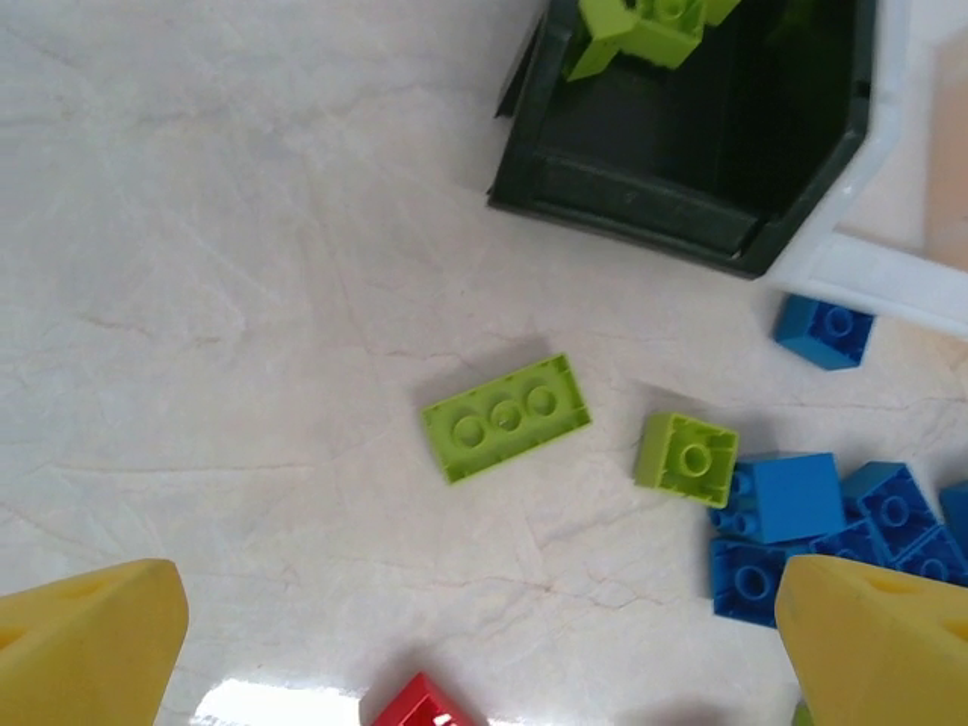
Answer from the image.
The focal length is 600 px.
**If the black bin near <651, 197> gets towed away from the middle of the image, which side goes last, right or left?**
left

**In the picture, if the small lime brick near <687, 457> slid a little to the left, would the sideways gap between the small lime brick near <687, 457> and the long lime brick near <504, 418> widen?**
no

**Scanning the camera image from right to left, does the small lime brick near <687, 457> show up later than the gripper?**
no

